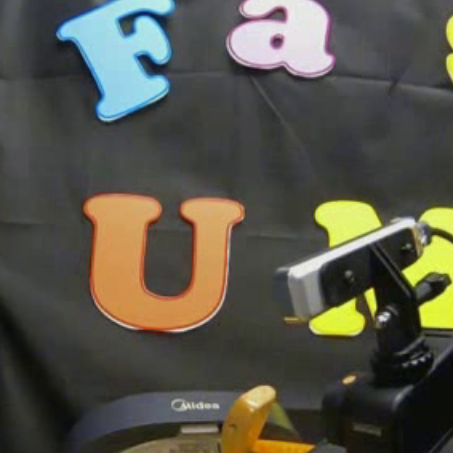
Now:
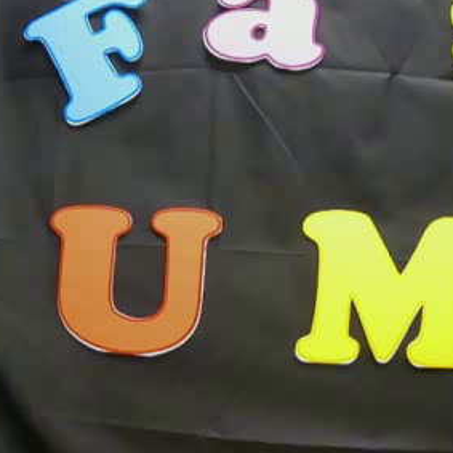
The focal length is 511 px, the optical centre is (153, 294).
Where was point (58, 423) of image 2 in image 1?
[89, 397]
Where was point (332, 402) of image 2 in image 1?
[339, 372]
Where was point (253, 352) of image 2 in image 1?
[271, 327]
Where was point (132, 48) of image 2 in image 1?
[160, 52]
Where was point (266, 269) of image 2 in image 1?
[283, 253]
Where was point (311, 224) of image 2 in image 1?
[322, 213]
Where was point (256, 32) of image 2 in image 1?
[275, 42]
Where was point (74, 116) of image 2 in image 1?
[106, 112]
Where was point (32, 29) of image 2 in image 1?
[65, 30]
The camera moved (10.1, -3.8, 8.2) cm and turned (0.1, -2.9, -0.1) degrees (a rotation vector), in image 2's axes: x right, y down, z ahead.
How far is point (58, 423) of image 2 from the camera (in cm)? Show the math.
Match in image 1: (89, 397)
Lens distortion: too large to triangulate
Estimated depth ≈ 92.8 cm
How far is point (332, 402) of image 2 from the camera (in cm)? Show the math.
Match in image 1: (339, 372)
Lens distortion: too large to triangulate
Estimated depth ≈ 82.0 cm
